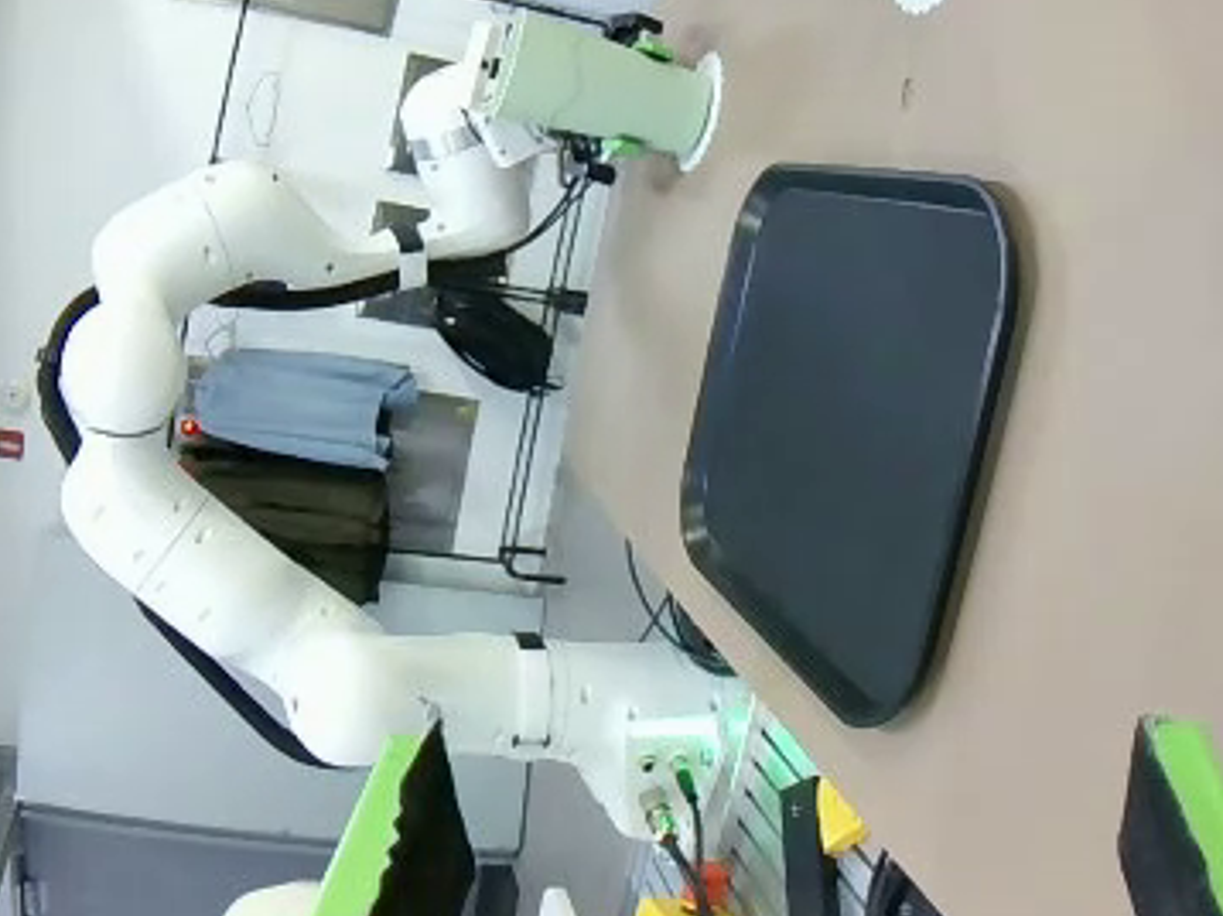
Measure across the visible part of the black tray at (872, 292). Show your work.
Physical size ≈ 26.6 cm
Edges: (789, 665), (898, 171)
Size in the image = √((898 - 789)² + (665 - 171)²) = 506 px
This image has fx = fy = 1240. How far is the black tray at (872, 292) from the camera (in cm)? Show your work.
Depth = focal length × physical size / size in the image = 1240 × 26.6 / 506 = 65.2 cm
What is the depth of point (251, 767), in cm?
436.1
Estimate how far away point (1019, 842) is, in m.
0.46
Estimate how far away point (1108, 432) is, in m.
0.45
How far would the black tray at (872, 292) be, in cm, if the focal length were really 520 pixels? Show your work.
Depth = focal length × physical size / size in the image = 520 × 26.6 / 506 = 27.3 cm
